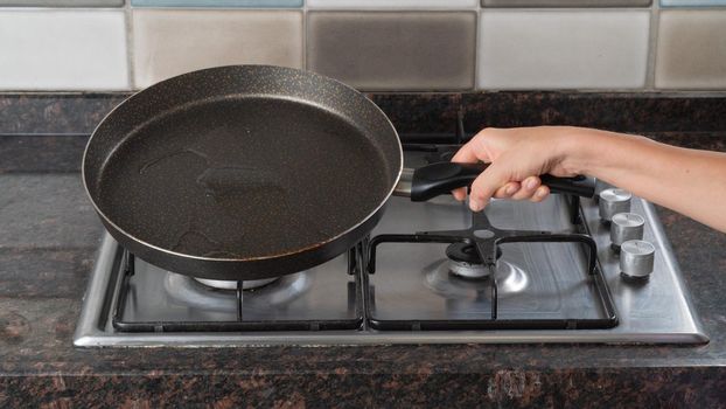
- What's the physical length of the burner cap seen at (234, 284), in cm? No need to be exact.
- 8 cm
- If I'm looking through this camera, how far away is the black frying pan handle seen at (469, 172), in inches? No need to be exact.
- 61 in
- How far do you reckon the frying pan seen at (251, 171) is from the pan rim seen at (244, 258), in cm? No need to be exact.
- 19 cm
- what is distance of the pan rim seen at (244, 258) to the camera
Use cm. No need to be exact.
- 147 cm
